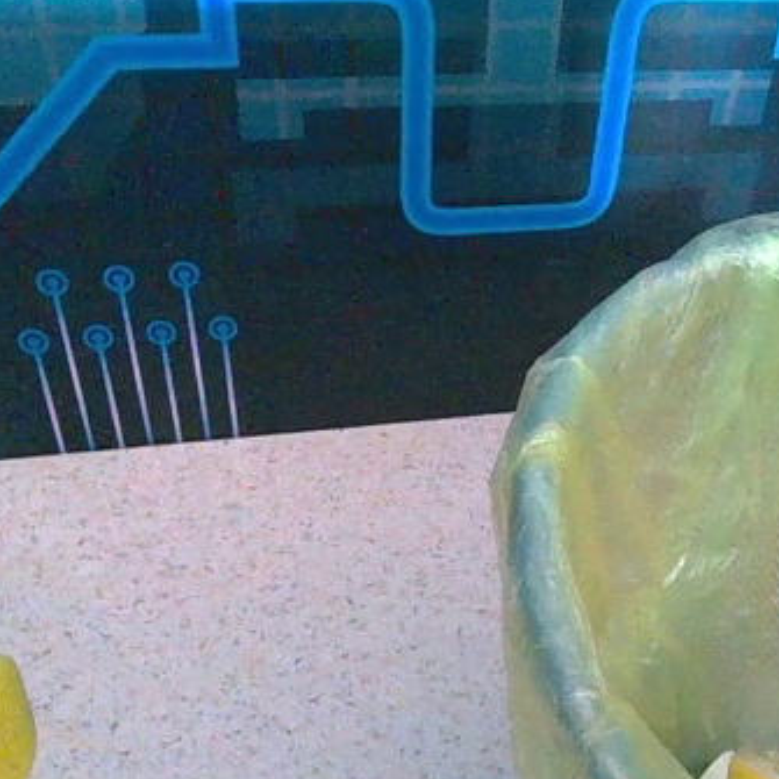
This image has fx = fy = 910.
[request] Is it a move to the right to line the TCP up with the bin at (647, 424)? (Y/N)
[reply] Y
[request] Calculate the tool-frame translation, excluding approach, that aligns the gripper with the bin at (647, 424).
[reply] right: 1.9 inches / down: 2.2 inches
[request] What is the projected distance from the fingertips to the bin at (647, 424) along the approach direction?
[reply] roughly 6.2 inches
